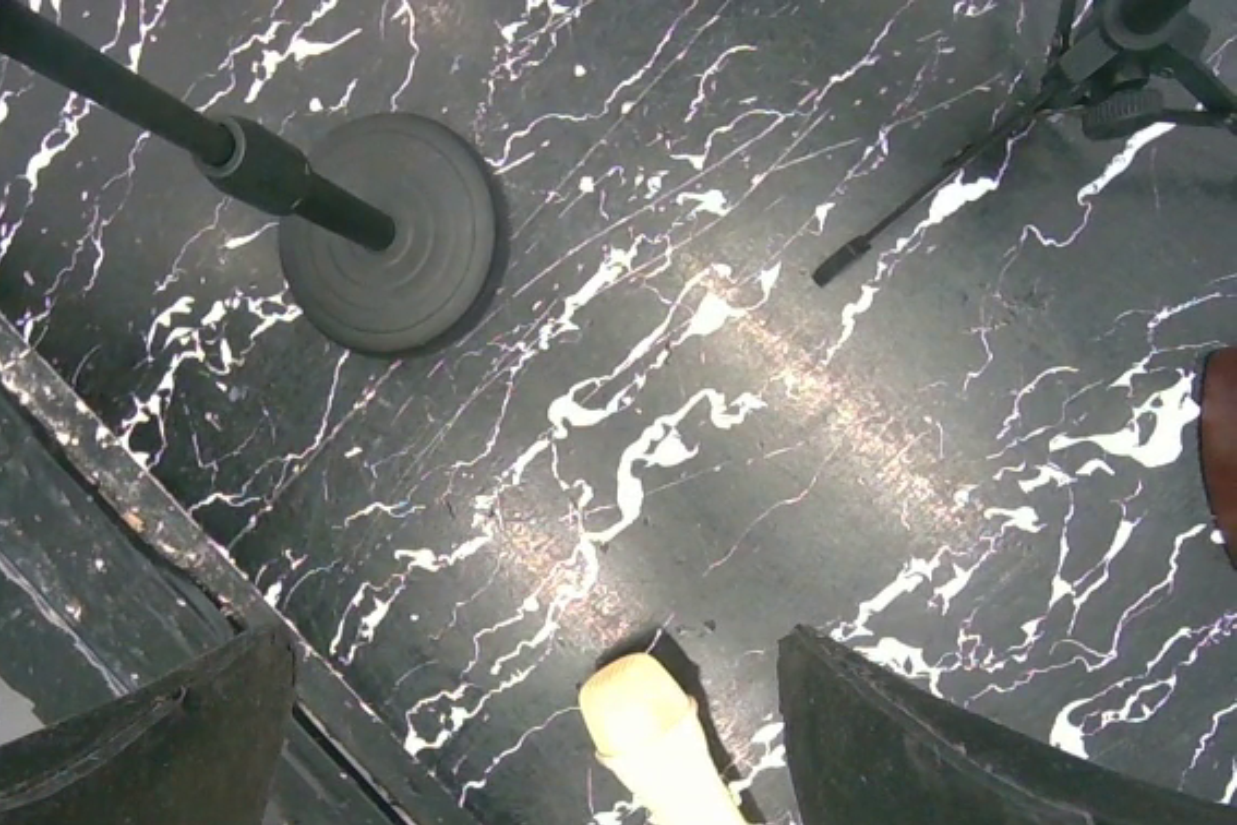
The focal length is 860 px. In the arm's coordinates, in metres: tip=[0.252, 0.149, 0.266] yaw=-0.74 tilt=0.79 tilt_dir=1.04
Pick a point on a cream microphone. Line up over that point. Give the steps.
Cream microphone: pixel (642, 719)
Going straight down, the gripper lands at: (648, 521)
Offset right in the image ≈ 0.002 m
Offset up in the image ≈ -0.081 m
Image right, in the arm's axes = (cos(yaw), sin(yaw)) = (cos(-0.74), sin(-0.74)) = (0.738, -0.674)
Image up, in the arm's axes = (-sin(yaw), cos(yaw)) = (0.674, 0.738)
Move = offset right × image right + offset up × image up = 0.002 × (0.738, -0.674) + (-0.081) × (0.674, 0.738) = (-0.053, -0.061) m
Goal = tip + move = (0.252, 0.149) + (-0.053, -0.061) = (0.199, 0.088) m
Length of the move = √((-0.053)² + (-0.061)²) = 0.081 m
Lined up already (within 0.02 m)? 0.081 ≥ 0.02, so no
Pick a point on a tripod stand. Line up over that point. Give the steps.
Tripod stand: pixel (1133, 42)
Going straight down, the gripper lands at: (648, 521)
Offset right in the image ≈ 0.152 m
Offset up in the image ≈ 0.157 m
Image right, in the arm's axes = (cos(yaw), sin(yaw)) = (cos(-0.74), sin(-0.74)) = (0.738, -0.674)
Image up, in the arm's axes = (-sin(yaw), cos(yaw)) = (0.674, 0.738)
Move = offset right × image right + offset up × image up = 0.152 × (0.738, -0.674) + 0.157 × (0.674, 0.738) = (0.218, 0.013) m
Goal = tip + move = (0.252, 0.149) + (0.218, 0.013) = (0.470, 0.162) m
Length of the move = √(0.218² + 0.013²) = 0.218 m
Lined up already (within 0.02 m)? 0.218 ≥ 0.02, so no
